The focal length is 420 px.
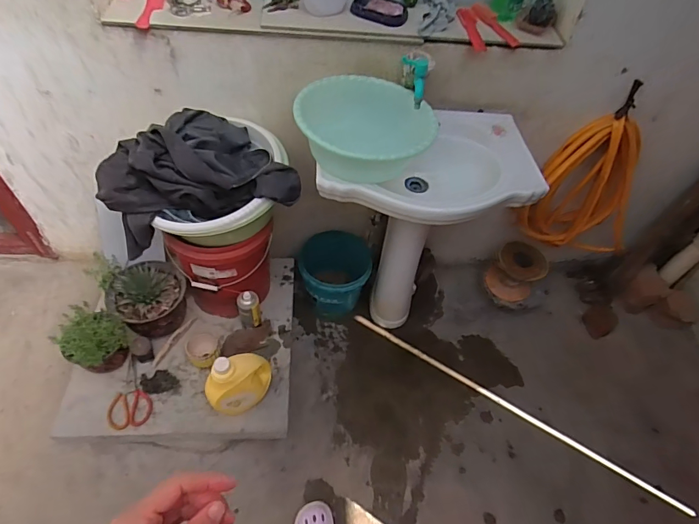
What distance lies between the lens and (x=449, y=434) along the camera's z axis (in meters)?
1.447

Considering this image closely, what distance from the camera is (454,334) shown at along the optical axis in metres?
1.691

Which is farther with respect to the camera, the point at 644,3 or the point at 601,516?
the point at 601,516

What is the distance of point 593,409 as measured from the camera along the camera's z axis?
1551 millimetres

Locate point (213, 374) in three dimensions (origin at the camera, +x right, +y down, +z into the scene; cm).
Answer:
(-35.0, 28.9, 107.7)

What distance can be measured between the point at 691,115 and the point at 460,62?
73.9 cm

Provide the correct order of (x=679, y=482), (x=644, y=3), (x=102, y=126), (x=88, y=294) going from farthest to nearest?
(x=88, y=294)
(x=679, y=482)
(x=102, y=126)
(x=644, y=3)

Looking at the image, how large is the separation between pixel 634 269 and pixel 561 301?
0.302 m

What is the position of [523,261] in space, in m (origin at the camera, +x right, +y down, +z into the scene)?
(0.650, -0.003, 1.565)

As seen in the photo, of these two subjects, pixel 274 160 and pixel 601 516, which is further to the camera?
pixel 601 516

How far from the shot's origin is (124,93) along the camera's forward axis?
1.180m

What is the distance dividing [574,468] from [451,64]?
1.347 metres

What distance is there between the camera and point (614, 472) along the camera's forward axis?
141.9cm

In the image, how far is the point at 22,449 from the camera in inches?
51.31

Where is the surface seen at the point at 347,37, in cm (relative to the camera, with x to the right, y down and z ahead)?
(-0.6, -57.1, 106.4)

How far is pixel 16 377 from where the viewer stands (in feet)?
4.808

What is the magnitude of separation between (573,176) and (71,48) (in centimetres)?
149.4

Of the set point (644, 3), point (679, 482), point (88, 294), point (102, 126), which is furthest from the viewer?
point (88, 294)

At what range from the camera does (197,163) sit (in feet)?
3.242

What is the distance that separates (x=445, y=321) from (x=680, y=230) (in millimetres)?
942

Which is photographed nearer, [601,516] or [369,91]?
[369,91]

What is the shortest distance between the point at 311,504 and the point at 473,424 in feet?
2.017

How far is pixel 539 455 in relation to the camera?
56.11 inches
